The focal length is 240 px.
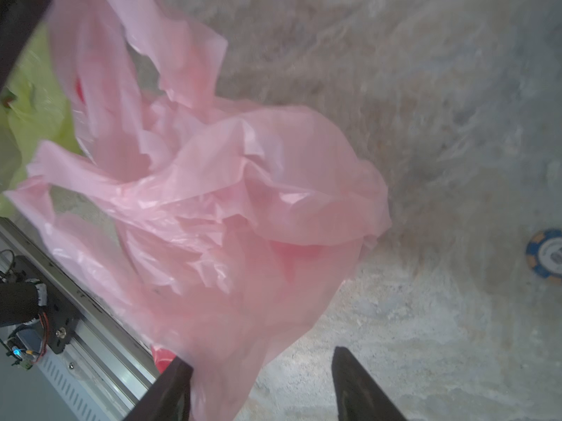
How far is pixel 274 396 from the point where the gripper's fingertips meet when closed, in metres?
0.21

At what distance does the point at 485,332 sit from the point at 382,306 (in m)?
0.08

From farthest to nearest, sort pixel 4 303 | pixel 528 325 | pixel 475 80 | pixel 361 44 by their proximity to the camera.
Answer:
1. pixel 4 303
2. pixel 361 44
3. pixel 475 80
4. pixel 528 325

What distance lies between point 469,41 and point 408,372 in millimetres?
303

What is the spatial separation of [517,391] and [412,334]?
0.08 meters

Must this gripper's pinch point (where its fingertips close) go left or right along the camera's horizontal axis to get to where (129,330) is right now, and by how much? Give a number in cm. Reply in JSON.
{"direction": "left", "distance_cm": 21.4}

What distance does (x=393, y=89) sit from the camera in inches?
10.47

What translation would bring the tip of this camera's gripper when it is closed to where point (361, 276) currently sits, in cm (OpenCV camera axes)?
(8.8, 1.0, 15.5)

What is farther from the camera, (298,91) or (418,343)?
(298,91)

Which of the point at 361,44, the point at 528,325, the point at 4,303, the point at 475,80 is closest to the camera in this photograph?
the point at 528,325

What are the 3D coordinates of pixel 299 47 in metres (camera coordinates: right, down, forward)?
(0.022, -0.191, 0.307)

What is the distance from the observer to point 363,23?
0.940ft

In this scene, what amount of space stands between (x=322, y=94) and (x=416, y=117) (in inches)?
4.07

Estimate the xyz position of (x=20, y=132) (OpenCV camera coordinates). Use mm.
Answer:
(-403, -114, 339)

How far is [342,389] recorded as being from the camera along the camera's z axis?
81 millimetres

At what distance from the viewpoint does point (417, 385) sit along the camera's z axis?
0.725 ft

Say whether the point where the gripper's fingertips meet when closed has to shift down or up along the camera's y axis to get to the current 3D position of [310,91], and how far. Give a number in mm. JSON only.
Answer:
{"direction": "up", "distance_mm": 188}

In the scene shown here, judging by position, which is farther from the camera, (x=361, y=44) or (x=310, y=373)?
(x=361, y=44)

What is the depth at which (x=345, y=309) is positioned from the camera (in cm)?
24.7

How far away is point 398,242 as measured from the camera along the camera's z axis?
243 mm

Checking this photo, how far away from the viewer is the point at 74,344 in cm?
34.7

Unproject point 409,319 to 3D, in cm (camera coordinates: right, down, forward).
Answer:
(12.1, 9.7, 23.1)

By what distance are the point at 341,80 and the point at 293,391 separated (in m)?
0.33

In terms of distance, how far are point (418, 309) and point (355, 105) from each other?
20.8cm

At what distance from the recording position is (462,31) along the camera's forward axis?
0.26 meters

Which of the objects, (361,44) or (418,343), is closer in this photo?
(418,343)

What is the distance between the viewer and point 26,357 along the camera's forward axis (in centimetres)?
34.4
